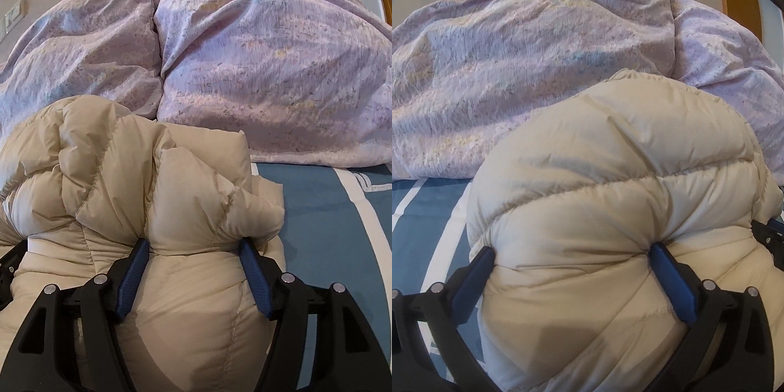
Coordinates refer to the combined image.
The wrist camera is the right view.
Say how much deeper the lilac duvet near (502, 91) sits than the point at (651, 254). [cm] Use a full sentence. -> Measured from the camera, the lilac duvet near (502, 91) sits behind the point at (651, 254) by 7.6 cm.
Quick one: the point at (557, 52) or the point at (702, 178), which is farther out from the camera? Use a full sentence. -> Looking at the point at (702, 178) and the point at (557, 52), the one further back is the point at (557, 52).
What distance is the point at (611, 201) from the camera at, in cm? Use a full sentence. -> The range from the camera to the point at (611, 201) is 8.6 cm.
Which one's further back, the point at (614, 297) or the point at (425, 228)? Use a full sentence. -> As for the point at (614, 297) and the point at (425, 228), the farther away is the point at (425, 228).
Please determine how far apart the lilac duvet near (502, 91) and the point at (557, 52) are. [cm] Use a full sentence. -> Measured point to point, the lilac duvet near (502, 91) and the point at (557, 52) are 8.3 cm apart.
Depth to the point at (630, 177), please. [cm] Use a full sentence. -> From where the picture was taken, the point at (630, 177) is about 9.1 cm away.
